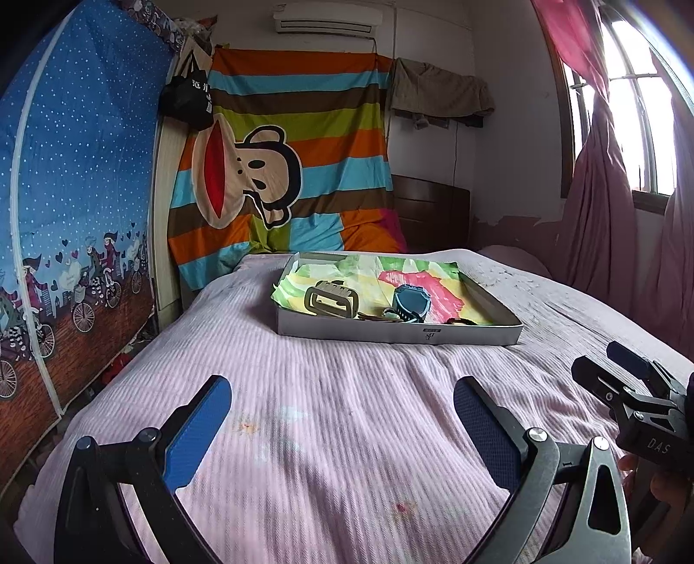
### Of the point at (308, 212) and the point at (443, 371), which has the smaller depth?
point at (443, 371)

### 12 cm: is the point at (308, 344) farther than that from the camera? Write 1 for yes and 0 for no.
1

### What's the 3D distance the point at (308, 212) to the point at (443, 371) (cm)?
130.4

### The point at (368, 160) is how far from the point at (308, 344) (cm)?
151.5

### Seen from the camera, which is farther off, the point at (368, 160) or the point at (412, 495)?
point at (368, 160)

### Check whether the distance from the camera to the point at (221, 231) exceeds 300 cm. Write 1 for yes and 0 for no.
0

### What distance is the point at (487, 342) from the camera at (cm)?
32.4

